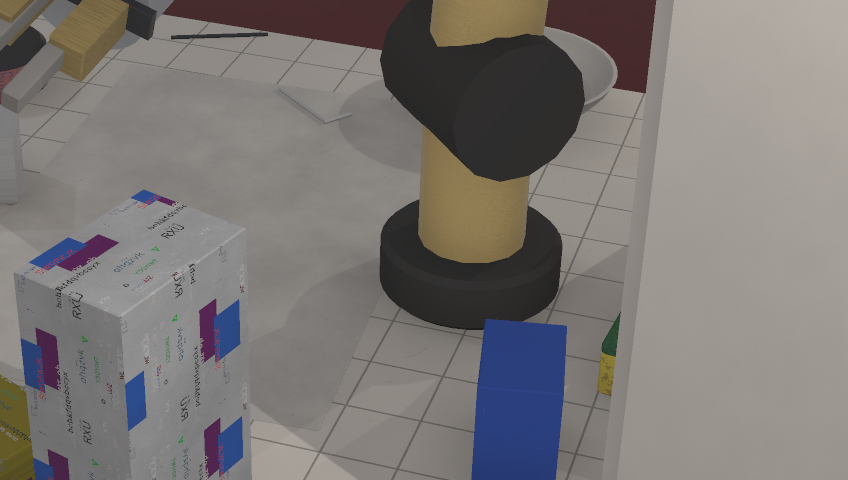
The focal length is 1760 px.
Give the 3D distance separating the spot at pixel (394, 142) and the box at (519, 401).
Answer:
15.3 inches
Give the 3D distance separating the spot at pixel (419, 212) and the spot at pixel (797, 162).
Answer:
16.9 inches
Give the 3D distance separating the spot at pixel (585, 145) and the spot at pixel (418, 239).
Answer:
8.9 inches
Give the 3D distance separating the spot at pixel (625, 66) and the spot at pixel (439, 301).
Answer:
75.5 inches
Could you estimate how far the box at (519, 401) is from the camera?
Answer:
35.4 inches
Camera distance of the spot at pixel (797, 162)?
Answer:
26.3 inches
